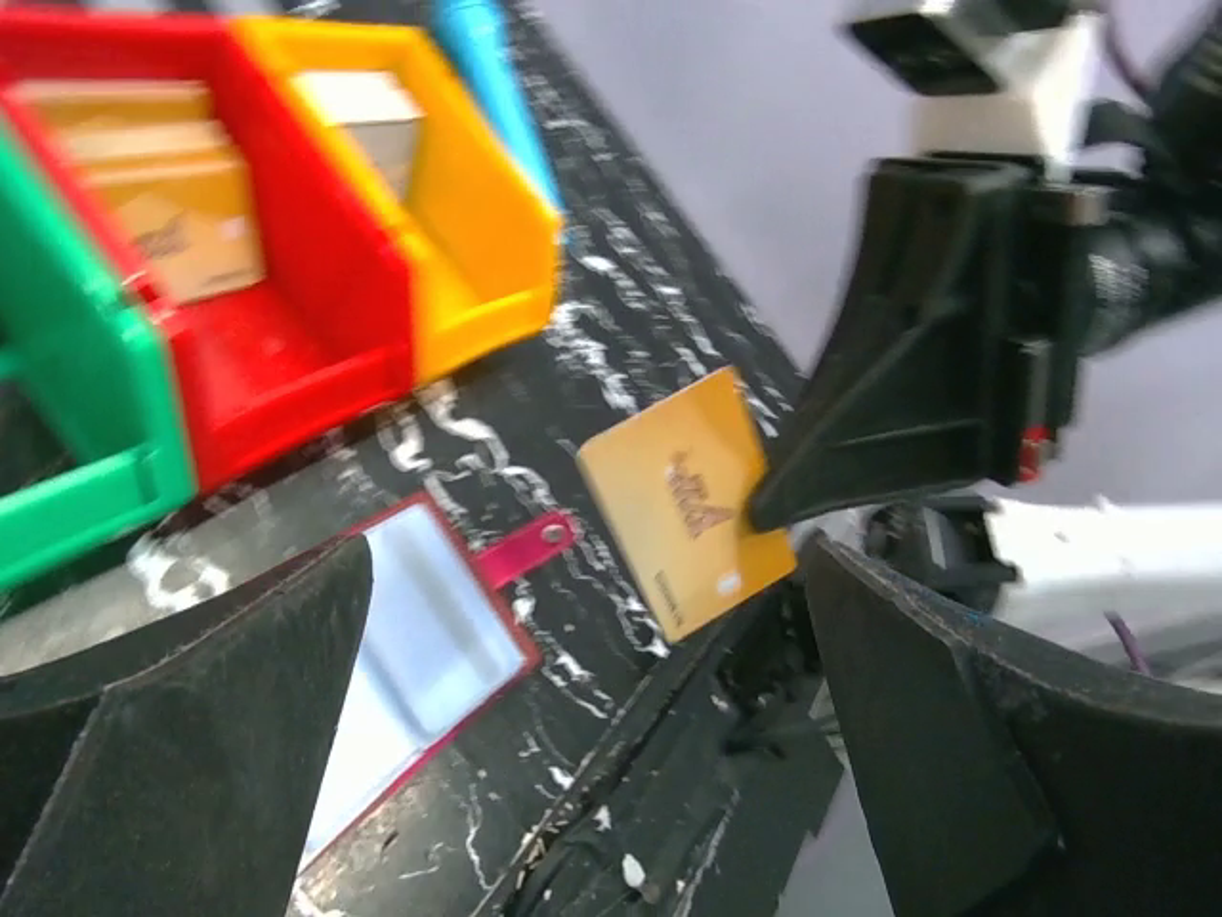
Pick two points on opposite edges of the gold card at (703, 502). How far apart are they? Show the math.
True size ≈ 5.2 cm
Endpoints: (619, 544), (762, 474)
Size in pixels = √((762 - 619)² + (544 - 474)²) = 159 px
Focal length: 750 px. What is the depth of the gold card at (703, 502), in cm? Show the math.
Depth = focal length · true size / size in pixels = 750 · 5.2 / 159 = 24.5 cm
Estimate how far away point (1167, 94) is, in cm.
23.0
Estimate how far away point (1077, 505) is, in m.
0.659
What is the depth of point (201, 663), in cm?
8.6
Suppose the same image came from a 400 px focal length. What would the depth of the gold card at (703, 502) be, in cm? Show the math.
Depth = focal length · true size / size in pixels = 400 · 5.2 / 159 = 13.1 cm
